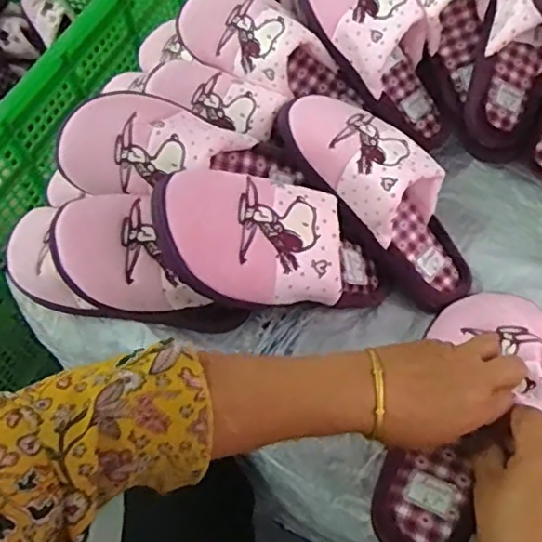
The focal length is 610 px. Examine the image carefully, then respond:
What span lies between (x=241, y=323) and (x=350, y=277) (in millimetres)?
111

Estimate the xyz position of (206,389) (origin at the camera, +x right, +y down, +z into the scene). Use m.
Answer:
(-0.041, 0.075, 0.390)

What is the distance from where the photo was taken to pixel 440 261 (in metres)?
0.58

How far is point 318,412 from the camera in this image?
402 millimetres

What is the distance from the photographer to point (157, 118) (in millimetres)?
529

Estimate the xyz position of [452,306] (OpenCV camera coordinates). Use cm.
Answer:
(16.6, 3.2, 55.0)

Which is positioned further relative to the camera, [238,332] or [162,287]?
[238,332]

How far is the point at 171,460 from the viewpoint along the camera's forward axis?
15.14 inches

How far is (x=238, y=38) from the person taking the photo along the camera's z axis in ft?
1.98

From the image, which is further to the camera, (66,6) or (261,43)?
(66,6)

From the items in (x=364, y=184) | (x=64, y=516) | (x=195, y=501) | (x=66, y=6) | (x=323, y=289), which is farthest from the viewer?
(x=66, y=6)

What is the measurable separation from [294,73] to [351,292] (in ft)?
0.82

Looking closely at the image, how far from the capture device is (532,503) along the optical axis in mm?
381

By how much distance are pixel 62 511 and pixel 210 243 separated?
0.20 metres

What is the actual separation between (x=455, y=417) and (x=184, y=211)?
0.24 meters

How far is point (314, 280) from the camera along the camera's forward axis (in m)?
0.48

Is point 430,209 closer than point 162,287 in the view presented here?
No

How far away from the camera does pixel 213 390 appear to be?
0.39m

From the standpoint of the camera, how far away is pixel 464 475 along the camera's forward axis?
0.46 metres

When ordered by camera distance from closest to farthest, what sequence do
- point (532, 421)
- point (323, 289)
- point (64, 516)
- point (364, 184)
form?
point (64, 516) < point (532, 421) < point (323, 289) < point (364, 184)

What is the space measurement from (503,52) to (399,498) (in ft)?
1.41

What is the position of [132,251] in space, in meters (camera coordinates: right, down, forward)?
(-0.112, -0.016, 0.496)

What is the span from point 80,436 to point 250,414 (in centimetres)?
10.3
